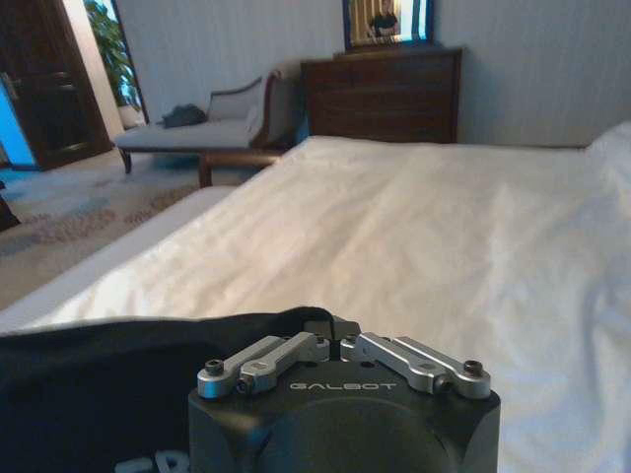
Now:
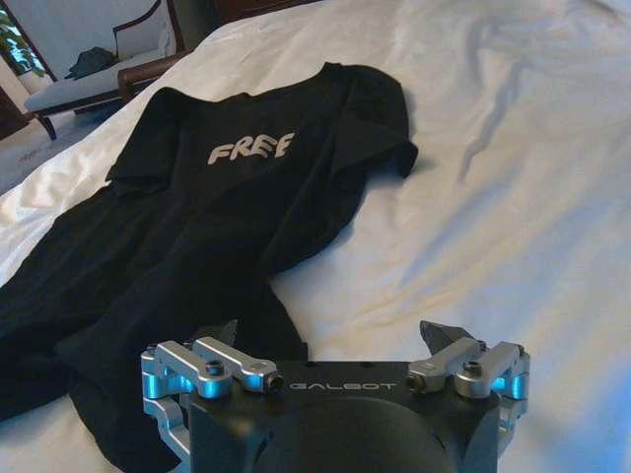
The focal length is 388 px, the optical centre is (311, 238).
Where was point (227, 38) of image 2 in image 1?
[314, 163]
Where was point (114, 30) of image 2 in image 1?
[212, 94]
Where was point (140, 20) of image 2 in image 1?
[237, 91]
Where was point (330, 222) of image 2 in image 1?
out of view
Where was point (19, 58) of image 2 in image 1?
[125, 93]
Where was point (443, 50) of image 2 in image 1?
[551, 314]
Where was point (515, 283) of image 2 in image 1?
out of view
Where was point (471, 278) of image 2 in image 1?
out of view
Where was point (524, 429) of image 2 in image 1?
out of view
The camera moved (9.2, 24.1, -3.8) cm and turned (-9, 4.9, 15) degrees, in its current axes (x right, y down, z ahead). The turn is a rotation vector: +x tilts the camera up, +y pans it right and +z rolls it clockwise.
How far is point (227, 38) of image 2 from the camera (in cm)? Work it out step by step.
In image 1: (314, 163)
Lens distortion: small
Without the rotation = (314, 163) rotated by (9, -4.9, -15) degrees = (252, 104)
Disparity in y = 104 − 38 = 66 px
Pixels from centre = 104 − 238 = -134 px
Depth = (focal length × move down − pixels from centre × move ahead) / disparity = (388 × 24.1 − (-134) × (-3.8)) / 66 = (9350.8 − 509.2) / 66 = 8841.6 / 66 = 134.0 cm
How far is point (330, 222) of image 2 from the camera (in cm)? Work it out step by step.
In image 1: out of view, so can't triangulate
Estimated depth ≈ 39.1 cm
